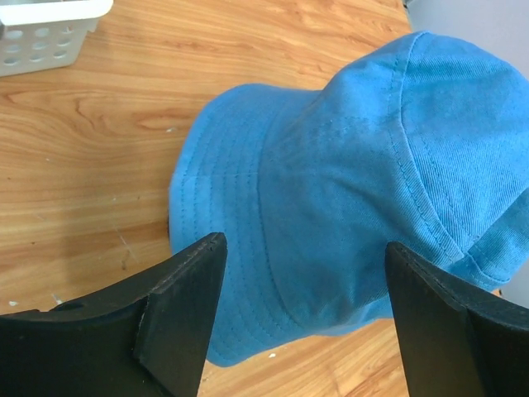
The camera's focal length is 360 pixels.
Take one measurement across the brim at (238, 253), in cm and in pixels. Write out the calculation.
Physical size ≈ 17.2 cm
Edges: (234, 364), (245, 85)
Size in pixels = √((245 - 234)² + (364 - 85)²) = 279 px
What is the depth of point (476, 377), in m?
0.07
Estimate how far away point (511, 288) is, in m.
0.70
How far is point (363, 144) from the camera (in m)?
0.15
